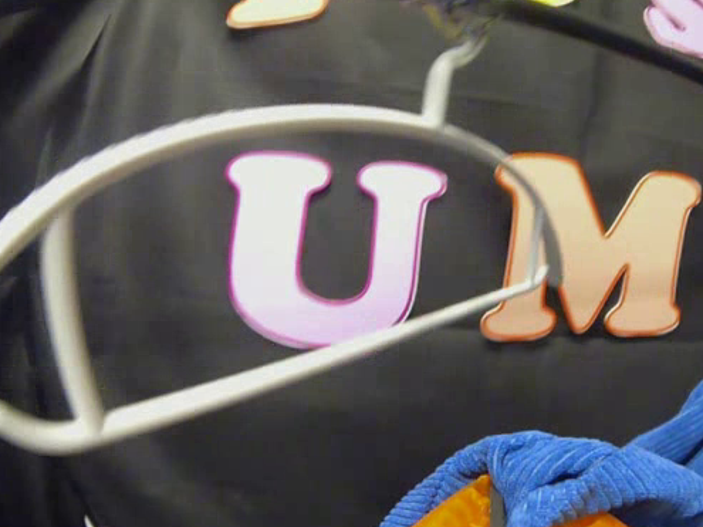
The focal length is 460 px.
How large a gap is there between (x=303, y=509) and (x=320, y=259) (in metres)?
0.441

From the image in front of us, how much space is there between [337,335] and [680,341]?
0.532 meters

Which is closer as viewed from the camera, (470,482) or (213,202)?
(470,482)

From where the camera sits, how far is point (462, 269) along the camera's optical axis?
2.030 ft

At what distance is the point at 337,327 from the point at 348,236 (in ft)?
0.463

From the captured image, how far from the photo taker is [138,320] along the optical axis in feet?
2.063

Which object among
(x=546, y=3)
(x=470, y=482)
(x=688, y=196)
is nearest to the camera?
(x=470, y=482)

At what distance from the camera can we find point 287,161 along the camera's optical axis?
62.2cm

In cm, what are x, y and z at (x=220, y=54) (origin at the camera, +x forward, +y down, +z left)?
(63.4, -35.9, 23.6)

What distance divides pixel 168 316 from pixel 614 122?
0.725m

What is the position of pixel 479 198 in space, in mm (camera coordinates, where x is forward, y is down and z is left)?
(609, -105, -175)

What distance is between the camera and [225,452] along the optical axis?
62.5 cm

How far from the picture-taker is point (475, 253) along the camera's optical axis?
0.616m

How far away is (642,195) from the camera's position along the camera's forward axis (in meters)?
0.546

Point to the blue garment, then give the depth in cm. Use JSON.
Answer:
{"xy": [598, 470], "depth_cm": 10.0}

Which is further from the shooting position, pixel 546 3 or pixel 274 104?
pixel 274 104

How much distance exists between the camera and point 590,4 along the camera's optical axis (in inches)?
21.35

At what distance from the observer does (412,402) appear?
0.611m
